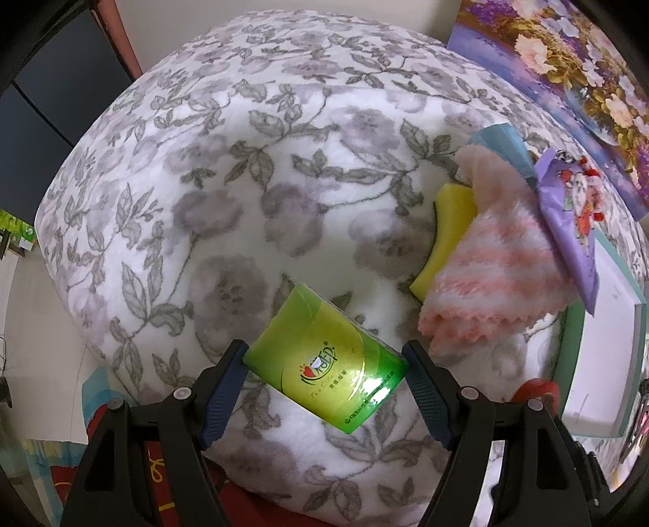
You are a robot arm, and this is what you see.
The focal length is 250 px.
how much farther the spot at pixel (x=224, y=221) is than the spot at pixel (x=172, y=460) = 13.8 centimeters
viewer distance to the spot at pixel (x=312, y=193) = 18.4 centimeters
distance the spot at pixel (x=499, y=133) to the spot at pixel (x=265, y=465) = 30.7 centimeters
